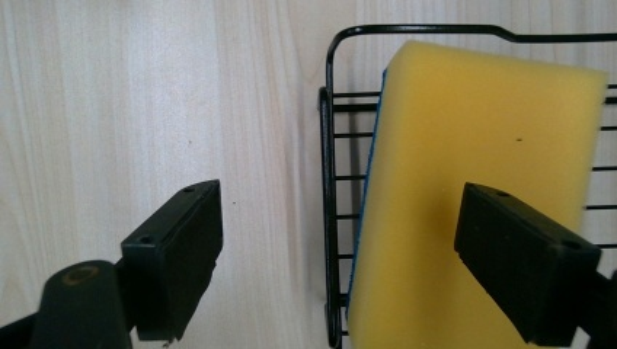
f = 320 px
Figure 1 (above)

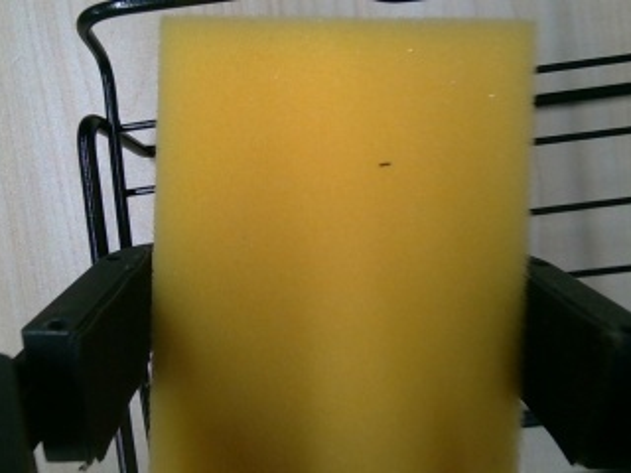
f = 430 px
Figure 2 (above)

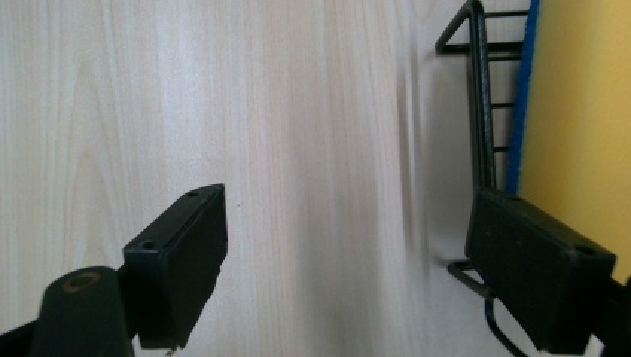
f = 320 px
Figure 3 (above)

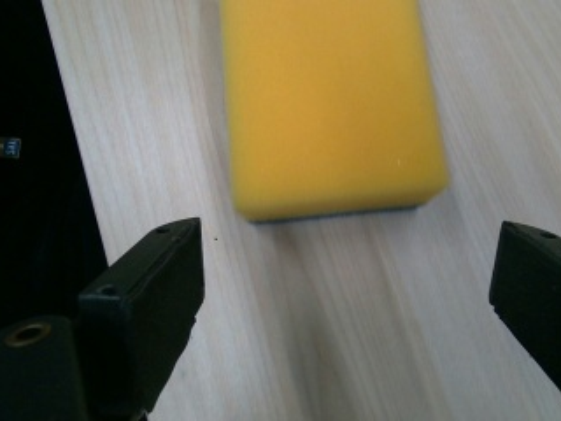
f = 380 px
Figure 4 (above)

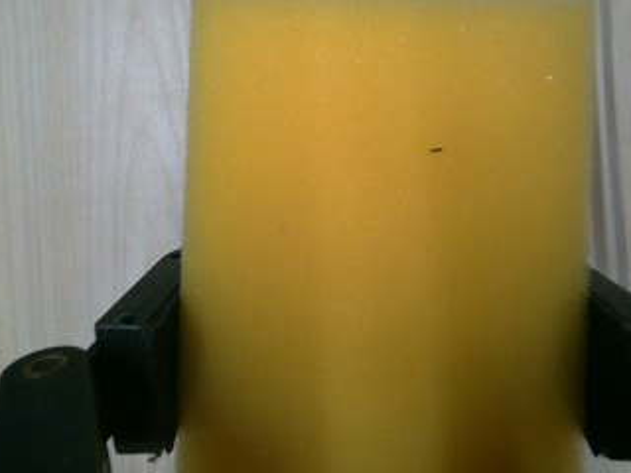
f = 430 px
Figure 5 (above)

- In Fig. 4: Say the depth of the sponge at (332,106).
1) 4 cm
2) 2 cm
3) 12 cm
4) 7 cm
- 3
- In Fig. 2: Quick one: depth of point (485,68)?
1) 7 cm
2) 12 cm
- 1
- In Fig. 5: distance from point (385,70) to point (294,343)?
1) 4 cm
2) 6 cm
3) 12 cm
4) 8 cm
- 1
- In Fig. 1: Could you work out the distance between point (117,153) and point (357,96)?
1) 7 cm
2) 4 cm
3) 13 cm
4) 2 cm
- 3
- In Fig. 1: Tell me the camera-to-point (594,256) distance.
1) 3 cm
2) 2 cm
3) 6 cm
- 3
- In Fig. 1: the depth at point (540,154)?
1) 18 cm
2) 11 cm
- 2
